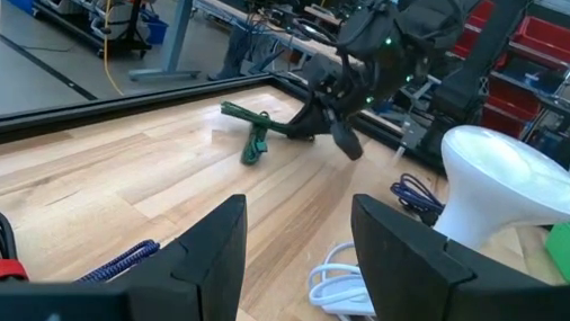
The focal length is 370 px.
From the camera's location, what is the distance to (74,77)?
2.507 metres

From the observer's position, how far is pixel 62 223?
28.0 cm

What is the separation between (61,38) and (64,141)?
3.284 meters

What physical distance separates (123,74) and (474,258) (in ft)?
10.355

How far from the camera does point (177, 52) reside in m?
3.216

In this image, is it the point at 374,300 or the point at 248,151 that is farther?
the point at 248,151

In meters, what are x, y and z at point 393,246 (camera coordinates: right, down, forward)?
(0.023, 0.018, 0.080)

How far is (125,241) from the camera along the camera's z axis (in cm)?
28.9

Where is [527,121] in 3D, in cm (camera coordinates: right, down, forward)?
(279.8, -45.8, 429.0)

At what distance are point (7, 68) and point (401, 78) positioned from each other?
2684 millimetres

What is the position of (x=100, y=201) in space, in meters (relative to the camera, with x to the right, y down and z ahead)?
(-0.164, 0.036, 0.318)

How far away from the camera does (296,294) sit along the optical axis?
0.312 m

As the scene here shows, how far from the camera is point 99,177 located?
1.127 ft

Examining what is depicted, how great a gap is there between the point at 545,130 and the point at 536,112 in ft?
0.990

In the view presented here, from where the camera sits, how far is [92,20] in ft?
9.645

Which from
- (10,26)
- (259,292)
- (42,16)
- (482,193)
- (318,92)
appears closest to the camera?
(482,193)

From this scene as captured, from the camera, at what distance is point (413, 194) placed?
0.514 metres

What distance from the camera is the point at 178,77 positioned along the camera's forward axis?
319.3 cm

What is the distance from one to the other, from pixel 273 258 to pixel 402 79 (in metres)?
0.307

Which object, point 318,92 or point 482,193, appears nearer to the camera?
point 482,193

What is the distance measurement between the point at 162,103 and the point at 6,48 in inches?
108.44

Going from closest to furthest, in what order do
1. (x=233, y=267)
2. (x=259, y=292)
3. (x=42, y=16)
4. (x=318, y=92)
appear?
1. (x=233, y=267)
2. (x=259, y=292)
3. (x=318, y=92)
4. (x=42, y=16)

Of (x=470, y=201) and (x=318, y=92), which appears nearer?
(x=470, y=201)
